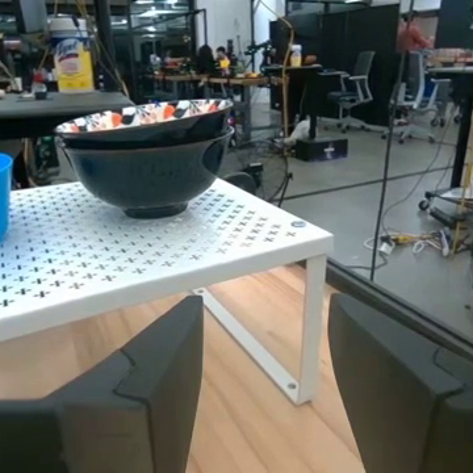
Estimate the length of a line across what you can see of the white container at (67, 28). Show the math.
Physical span ≈ 10.3 cm
Opposite edges: (54, 57), (89, 52)
Span in the image = sqrt((89 - 54)^2 + (57 - 52)^2) = 35 px
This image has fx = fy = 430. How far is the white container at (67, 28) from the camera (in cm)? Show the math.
Depth = focal length * physical span / span in the image = 430 * 10.3 / 35 = 126.5 cm
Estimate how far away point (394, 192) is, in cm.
314.7
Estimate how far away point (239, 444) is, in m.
0.28
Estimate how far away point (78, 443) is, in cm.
3.6
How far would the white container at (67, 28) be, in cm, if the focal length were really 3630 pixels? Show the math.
Depth = focal length * physical span / span in the image = 3630 * 10.3 / 35 = 1068.3 cm
